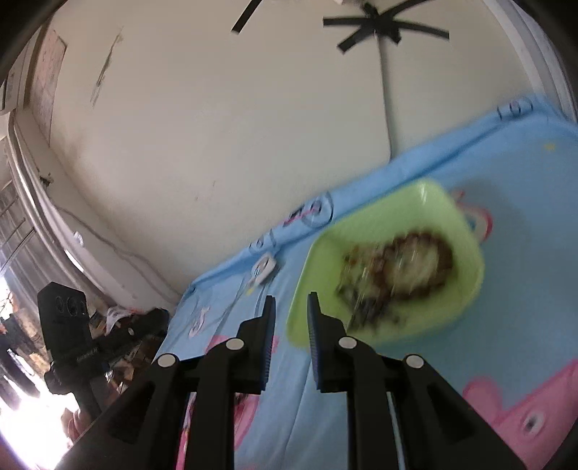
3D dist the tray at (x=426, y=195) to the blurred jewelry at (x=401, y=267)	8.2 centimetres
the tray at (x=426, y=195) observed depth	19.8 centimetres
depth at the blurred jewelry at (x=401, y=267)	20.4 centimetres
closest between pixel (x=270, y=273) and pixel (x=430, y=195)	pixel (x=430, y=195)
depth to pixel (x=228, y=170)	43.8 centimetres
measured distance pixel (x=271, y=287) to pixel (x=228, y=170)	25.9 centimetres
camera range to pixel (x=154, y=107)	36.3 centimetres
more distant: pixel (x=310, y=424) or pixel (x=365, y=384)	pixel (x=310, y=424)
